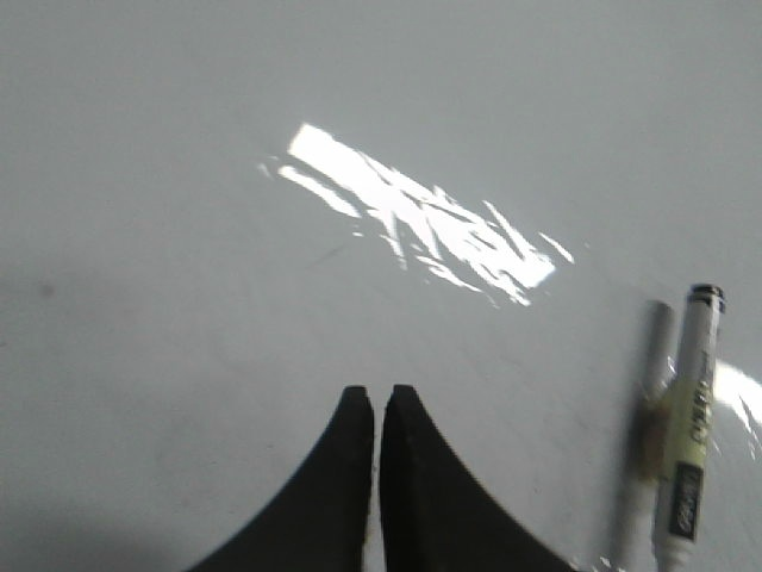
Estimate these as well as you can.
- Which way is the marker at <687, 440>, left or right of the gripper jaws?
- Right.
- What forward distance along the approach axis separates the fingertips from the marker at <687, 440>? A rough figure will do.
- Approximately 97 mm.
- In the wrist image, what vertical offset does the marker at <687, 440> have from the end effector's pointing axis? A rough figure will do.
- Down 77 mm.
